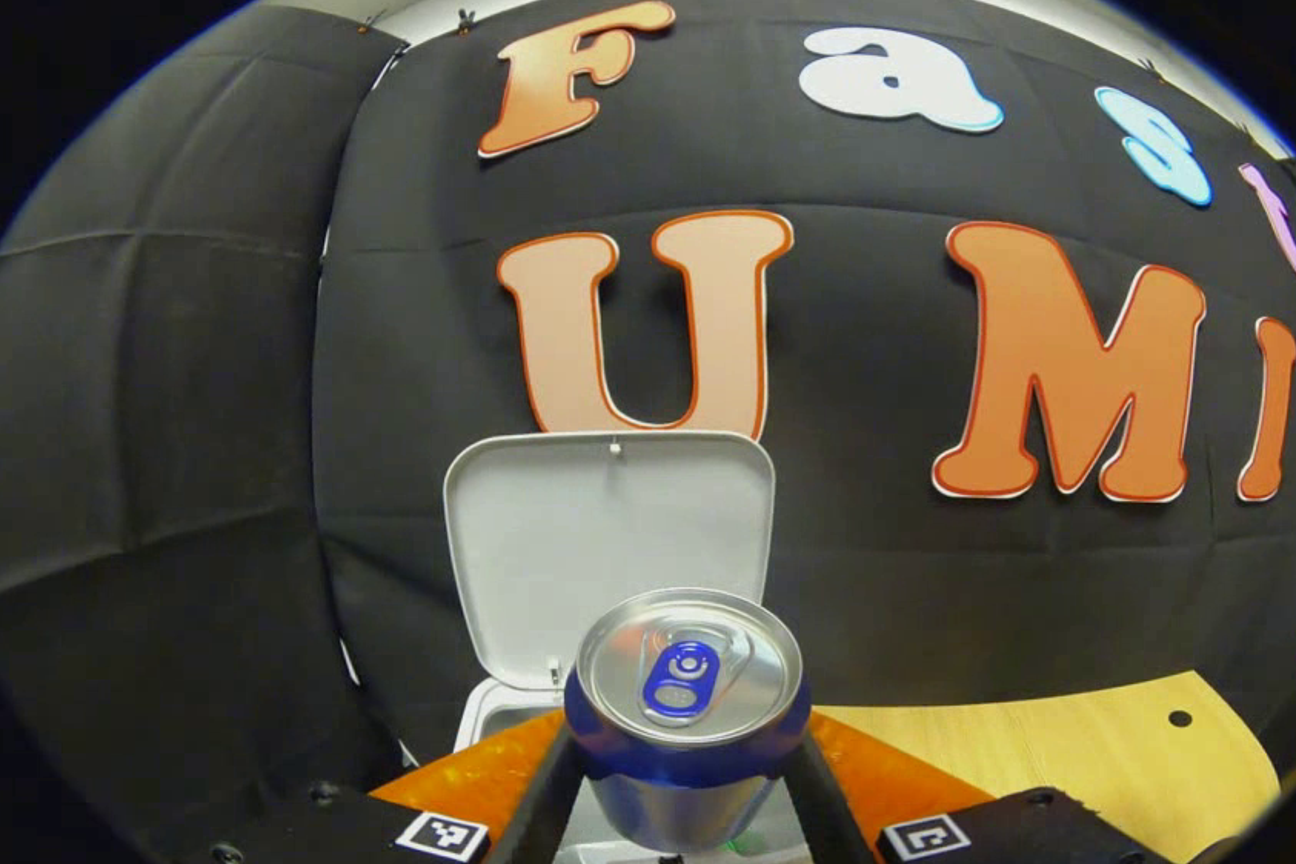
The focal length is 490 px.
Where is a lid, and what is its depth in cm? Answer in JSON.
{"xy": [597, 518], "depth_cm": 33.3}
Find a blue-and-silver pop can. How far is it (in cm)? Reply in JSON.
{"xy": [686, 683], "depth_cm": 9.9}
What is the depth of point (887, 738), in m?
0.553
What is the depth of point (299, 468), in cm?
53.6
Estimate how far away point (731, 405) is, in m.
0.563
